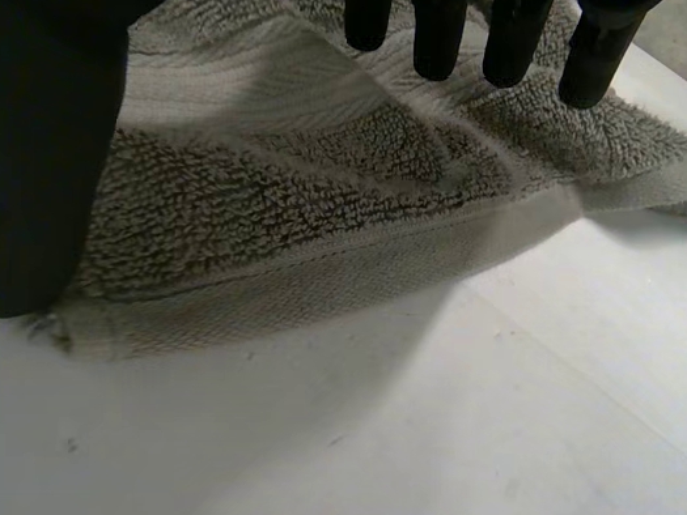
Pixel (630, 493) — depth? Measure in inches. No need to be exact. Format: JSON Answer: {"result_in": 5}
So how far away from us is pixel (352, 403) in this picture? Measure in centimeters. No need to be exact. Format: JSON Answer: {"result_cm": 12}
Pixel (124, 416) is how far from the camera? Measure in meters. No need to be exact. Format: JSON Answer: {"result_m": 0.10}
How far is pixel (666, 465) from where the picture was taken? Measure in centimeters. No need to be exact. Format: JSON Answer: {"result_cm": 14}
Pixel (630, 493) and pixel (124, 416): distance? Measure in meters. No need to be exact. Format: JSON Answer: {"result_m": 0.13}
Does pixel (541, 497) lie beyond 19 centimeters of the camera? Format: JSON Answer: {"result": false}
